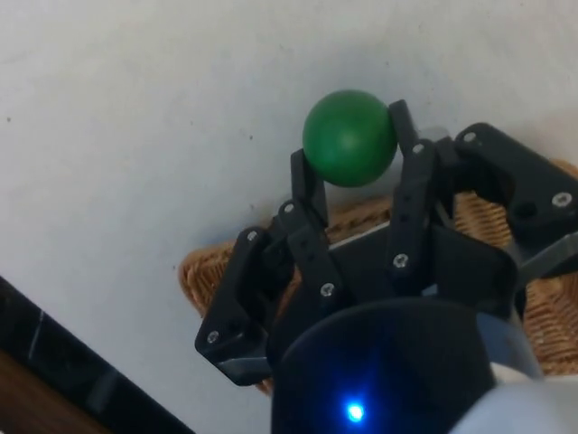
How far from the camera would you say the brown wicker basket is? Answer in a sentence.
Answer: I'd estimate 440mm.
